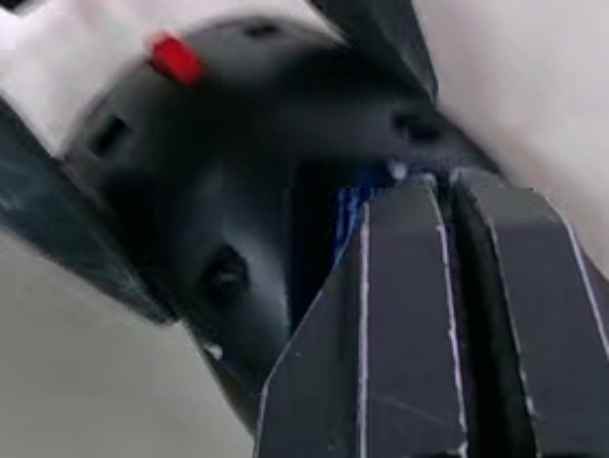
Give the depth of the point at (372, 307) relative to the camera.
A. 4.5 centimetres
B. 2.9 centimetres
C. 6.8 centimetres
C
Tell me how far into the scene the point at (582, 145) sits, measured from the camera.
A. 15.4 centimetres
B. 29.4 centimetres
A
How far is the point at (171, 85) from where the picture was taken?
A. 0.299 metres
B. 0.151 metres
B
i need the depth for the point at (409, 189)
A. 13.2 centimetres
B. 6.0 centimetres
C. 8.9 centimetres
C
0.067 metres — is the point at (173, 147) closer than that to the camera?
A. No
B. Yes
A
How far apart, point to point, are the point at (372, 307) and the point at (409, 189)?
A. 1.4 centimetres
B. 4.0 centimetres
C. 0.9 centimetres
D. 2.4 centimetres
D
